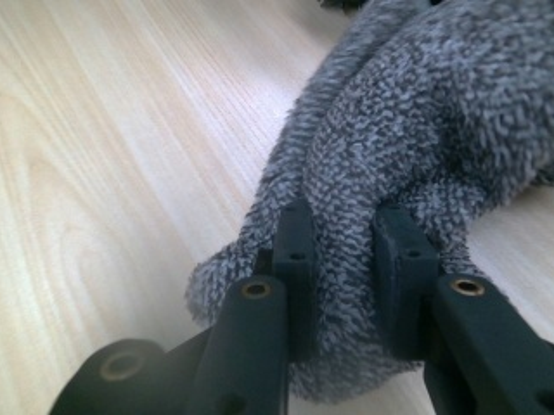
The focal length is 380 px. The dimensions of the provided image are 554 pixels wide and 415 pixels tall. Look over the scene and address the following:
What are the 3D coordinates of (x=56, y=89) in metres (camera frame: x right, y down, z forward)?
(-0.101, -0.055, 0.181)

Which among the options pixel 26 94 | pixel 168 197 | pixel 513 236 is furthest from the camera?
pixel 26 94

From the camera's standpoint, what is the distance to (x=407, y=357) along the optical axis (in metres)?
0.07

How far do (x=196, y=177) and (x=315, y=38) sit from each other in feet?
0.27

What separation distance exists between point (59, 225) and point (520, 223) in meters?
0.18

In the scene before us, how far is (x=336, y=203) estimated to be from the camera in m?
0.08

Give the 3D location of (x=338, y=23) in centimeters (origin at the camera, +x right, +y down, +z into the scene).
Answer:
(2.8, -8.3, 16.6)

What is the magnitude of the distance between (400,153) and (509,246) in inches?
3.13

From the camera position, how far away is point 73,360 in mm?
141

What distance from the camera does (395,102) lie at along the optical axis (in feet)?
0.25

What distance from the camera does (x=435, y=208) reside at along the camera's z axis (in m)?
0.08

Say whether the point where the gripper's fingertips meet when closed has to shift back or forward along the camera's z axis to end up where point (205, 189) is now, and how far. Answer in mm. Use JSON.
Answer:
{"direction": "forward", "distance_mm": 41}

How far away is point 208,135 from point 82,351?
94 millimetres

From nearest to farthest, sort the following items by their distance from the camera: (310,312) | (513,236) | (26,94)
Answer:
(310,312), (513,236), (26,94)

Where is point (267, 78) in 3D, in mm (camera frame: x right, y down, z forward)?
(-4, -56, 163)

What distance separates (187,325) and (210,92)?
0.10 metres

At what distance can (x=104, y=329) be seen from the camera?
0.14 metres

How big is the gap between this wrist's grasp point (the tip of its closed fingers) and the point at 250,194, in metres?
0.05

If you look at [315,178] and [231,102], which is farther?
[231,102]

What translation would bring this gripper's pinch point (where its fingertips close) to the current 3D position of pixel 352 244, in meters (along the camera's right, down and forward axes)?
(-0.002, 0.001, -0.035)

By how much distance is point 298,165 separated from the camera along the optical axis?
0.09 metres

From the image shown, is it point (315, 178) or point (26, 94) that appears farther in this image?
point (26, 94)

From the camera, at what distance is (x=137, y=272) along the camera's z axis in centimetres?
14.7

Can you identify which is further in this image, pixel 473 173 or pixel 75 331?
pixel 75 331

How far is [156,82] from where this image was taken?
173 millimetres

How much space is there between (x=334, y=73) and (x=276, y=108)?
2.79 inches

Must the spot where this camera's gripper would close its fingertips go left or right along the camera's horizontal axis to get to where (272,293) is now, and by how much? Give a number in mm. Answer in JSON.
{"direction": "left", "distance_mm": 19}
